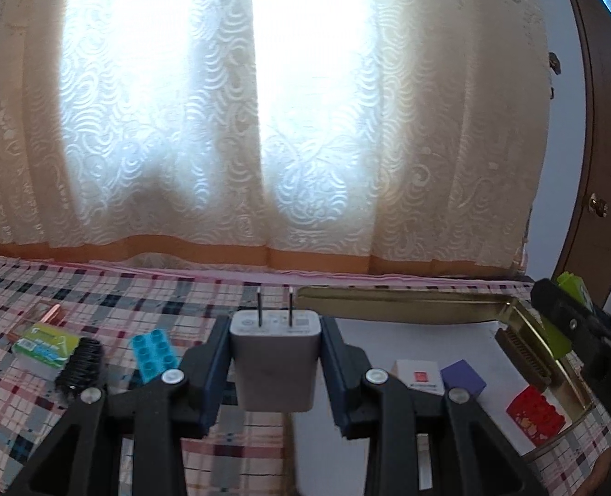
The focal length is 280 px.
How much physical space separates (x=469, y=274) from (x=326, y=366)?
1.442 feet

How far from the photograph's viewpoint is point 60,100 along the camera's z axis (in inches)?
8.25

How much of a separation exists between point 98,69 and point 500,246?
0.665 metres

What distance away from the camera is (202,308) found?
0.294 m

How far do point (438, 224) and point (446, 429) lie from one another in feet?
1.192

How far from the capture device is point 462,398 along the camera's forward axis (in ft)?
0.216

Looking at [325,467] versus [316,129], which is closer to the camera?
[325,467]

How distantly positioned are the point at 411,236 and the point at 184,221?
1.036 feet

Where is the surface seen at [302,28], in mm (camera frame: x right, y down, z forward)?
(4, -241, 239)

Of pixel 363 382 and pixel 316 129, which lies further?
pixel 316 129

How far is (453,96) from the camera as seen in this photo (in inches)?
11.31

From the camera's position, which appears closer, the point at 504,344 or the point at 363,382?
the point at 363,382

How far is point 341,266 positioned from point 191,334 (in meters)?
0.222

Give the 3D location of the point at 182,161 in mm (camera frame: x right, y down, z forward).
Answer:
(-148, -107, 308)

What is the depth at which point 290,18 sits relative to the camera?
233 mm

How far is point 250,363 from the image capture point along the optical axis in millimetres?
107

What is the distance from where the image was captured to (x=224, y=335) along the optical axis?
102 mm

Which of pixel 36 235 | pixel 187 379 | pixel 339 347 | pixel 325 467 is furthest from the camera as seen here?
pixel 36 235

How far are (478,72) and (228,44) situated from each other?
31.7cm

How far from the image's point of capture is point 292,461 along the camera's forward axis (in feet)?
0.493

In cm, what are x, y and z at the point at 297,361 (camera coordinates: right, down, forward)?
(-0.3, 4.6, 10.7)

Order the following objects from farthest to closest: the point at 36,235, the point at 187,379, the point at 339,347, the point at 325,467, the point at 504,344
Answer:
the point at 36,235 → the point at 504,344 → the point at 325,467 → the point at 339,347 → the point at 187,379

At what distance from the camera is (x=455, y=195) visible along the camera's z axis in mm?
357
